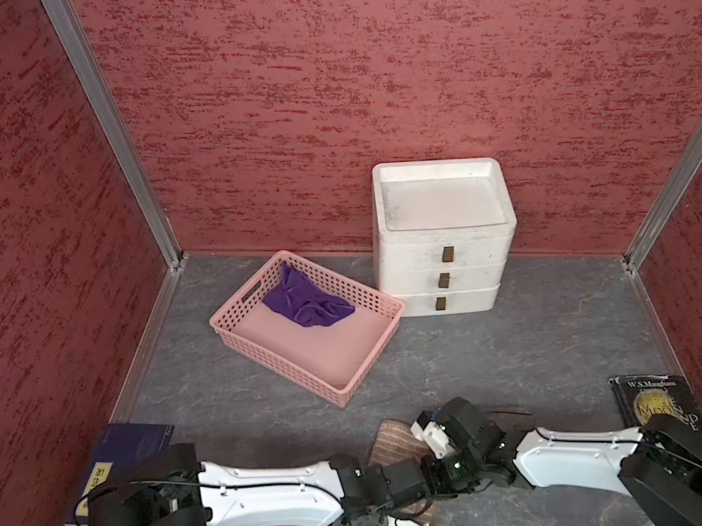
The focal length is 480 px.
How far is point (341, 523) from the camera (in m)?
0.59
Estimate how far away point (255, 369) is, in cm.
102.0
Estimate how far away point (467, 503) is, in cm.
84.8
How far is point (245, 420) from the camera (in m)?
0.95
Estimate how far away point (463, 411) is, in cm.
72.0
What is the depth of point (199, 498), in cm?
45.2
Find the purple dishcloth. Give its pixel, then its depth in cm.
(298, 299), 110.0 cm
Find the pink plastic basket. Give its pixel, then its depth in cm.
(333, 361), 103.9 cm
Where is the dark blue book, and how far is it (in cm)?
(145, 443), 91.0 cm
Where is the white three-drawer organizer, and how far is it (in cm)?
(440, 259), 97.7 cm
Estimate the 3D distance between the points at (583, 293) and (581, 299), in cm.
1.7
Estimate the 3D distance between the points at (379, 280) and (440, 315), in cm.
17.0
